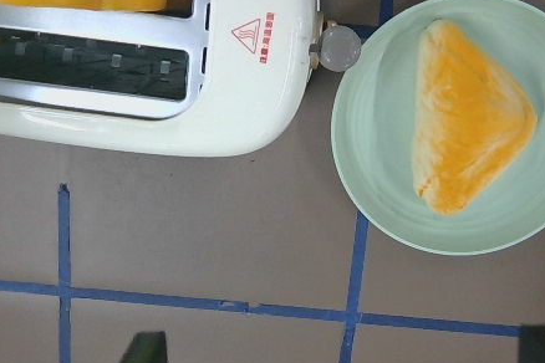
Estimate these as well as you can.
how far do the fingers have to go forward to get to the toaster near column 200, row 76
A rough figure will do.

14 cm

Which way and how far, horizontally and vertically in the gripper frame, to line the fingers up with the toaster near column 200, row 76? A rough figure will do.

left by 6 cm; up by 7 cm

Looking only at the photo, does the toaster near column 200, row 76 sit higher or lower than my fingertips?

higher

